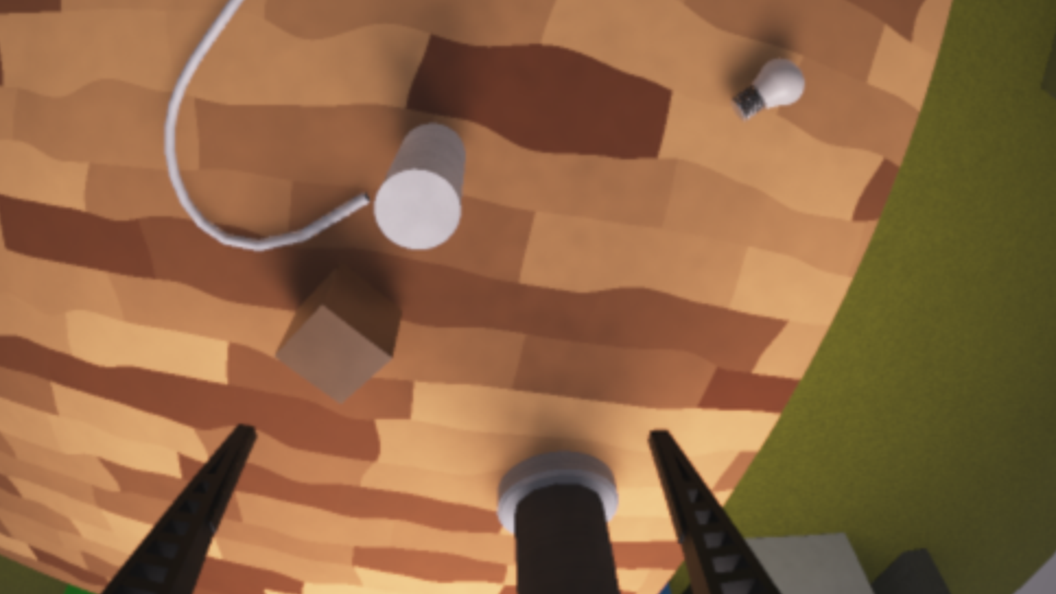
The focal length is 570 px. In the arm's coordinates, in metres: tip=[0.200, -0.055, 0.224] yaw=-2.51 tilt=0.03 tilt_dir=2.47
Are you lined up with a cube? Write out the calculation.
Cube: at (342, 335)
Where the gripper would land: (465, 188)
Error right in the image ≈ -0.062 m
Error up in the image ≈ -0.060 m
Image right, in the arm's axes = (cos(yaw), sin(yaw)) = (cos(-2.51), sin(-2.51)) = (-0.807, -0.590)
Image up, in the arm's axes = (-sin(yaw), cos(yaw)) = (0.590, -0.807)
Move = error right · image right + error up · image up = -0.062 · (-0.807, -0.590) + (-0.060) · (0.590, -0.807) = (0.015, 0.085) m
Goal = tip + move = (0.200, -0.055) + (0.015, 0.085) = (0.215, 0.030) m
Length of the move = √(0.015² + 0.085²) = 0.086 m
Lined up (within 0.02 m)? 0.086 ≥ 0.02, so no
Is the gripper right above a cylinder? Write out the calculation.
Cylinder: at (423, 188)
Where the gripper would land: (465, 188)
Error right in the image ≈ -0.014 m
Error up in the image ≈ 0.026 m
Image right, in the arm's axes = (cos(yaw), sin(yaw)) = (cos(-2.51), sin(-2.51)) = (-0.807, -0.590)
Image up, in the arm's axes = (-sin(yaw), cos(yaw)) = (0.590, -0.807)
Move = error right · image right + error up · image up = -0.014 · (-0.807, -0.590) + 0.026 · (0.590, -0.807) = (0.027, -0.013) m
Goal = tip + move = (0.200, -0.055) + (0.027, -0.013) = (0.227, -0.068) m
Length of the move = √(0.027² + (-0.013)²) = 0.030 m
Lined up (within 0.02 m)? 0.030 ≥ 0.02, so no
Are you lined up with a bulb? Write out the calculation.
Bulb: at (770, 88)
Where the gripper would land: (465, 188)
Error right in the image ≈ 0.147 m
Error up in the image ≈ 0.064 m
Image right, in the arm's axes = (cos(yaw), sin(yaw)) = (cos(-2.51), sin(-2.51)) = (-0.807, -0.590)
Image up, in the arm's axes = (-sin(yaw), cos(yaw)) = (0.590, -0.807)
Move = error right · image right + error up · image up = 0.147 · (-0.807, -0.590) + 0.064 · (0.590, -0.807) = (-0.081, -0.138) m
Goal = tip + move = (0.200, -0.055) + (-0.081, -0.138) = (0.119, -0.193) m
Length of the move = √((-0.081)² + (-0.138)²) = 0.160 m
Lined up (within 0.02 m)? 0.160 ≥ 0.02, so no
